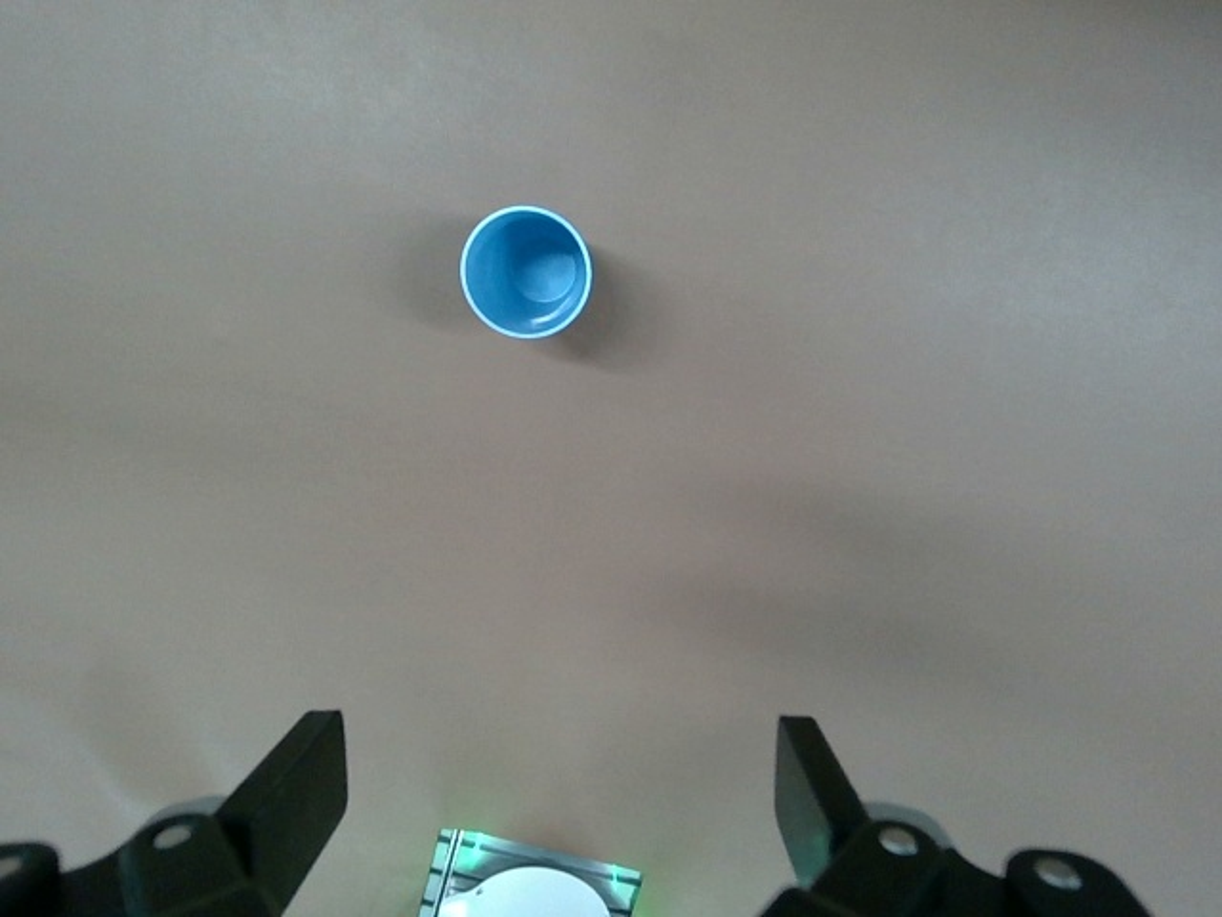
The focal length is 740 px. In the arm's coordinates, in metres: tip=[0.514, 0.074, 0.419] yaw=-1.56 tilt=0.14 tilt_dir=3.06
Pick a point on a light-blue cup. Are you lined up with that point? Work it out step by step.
Light-blue cup: pixel (527, 268)
Where the gripper would land: (603, 403)
Error right in the picture ≈ -0.054 m
Error up in the picture ≈ 0.102 m
Picture right, in the arm's axes = (cos(yaw), sin(yaw)) = (cos(-1.56), sin(-1.56)) = (0.011, -1.000)
Picture up, in the arm's axes = (-sin(yaw), cos(yaw)) = (1.000, 0.011)
Move = error right · picture right + error up · picture up = -0.054 · (0.011, -1.000) + 0.102 · (1.000, 0.011) = (0.101, 0.055) m
Target = tip + move = (0.514, 0.074) + (0.101, 0.055) = (0.615, 0.129) m
Length of the move = √(0.101² + 0.055²) = 0.115 m
Lined up (within 0.02 m)? 0.115 ≥ 0.02, so no
